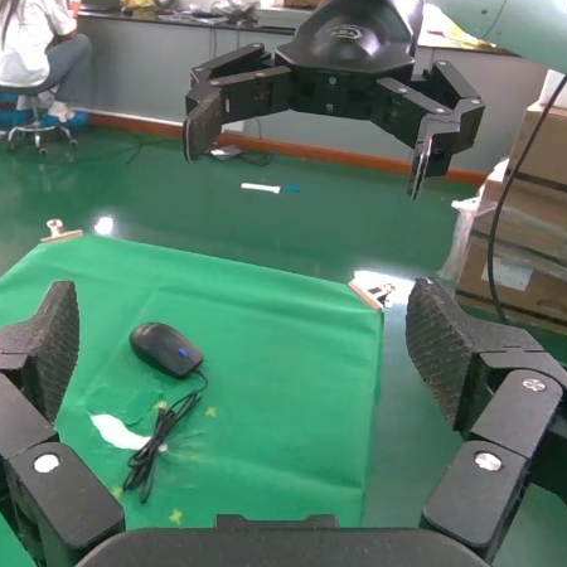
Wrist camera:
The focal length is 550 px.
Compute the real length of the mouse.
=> 94 millimeters
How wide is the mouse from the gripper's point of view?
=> 57 millimeters
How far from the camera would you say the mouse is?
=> 698 millimeters
